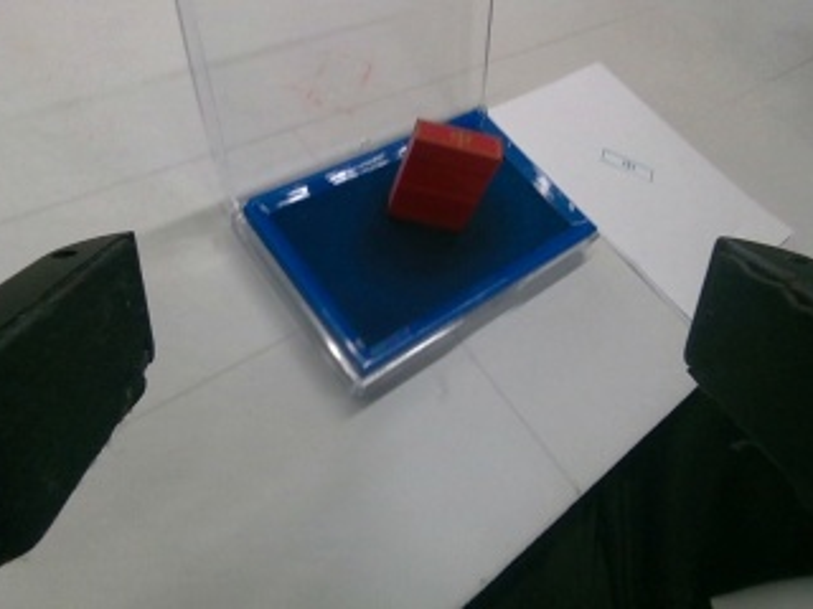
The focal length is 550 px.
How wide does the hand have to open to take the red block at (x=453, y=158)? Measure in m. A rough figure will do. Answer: approx. 0.03 m
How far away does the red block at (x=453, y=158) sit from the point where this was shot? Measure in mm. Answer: approx. 197 mm
